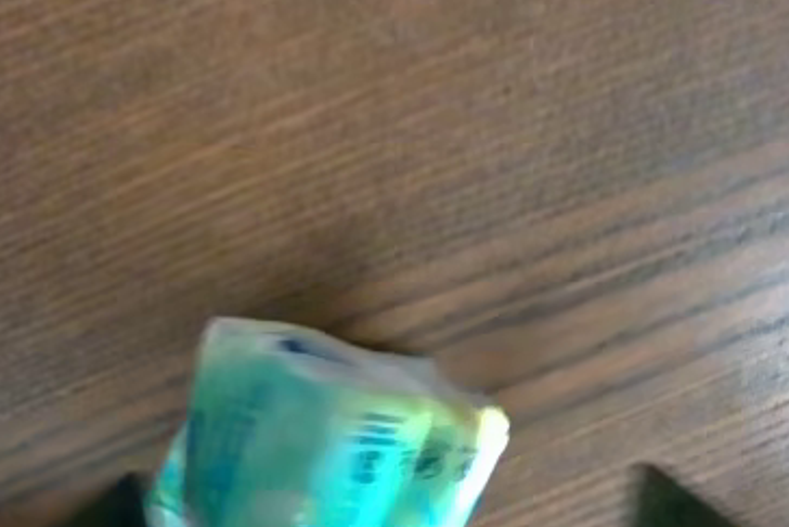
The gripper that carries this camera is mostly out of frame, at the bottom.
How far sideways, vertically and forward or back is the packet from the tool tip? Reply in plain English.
Approximately 9 millimetres to the left, 2 millimetres up and 4 millimetres forward.

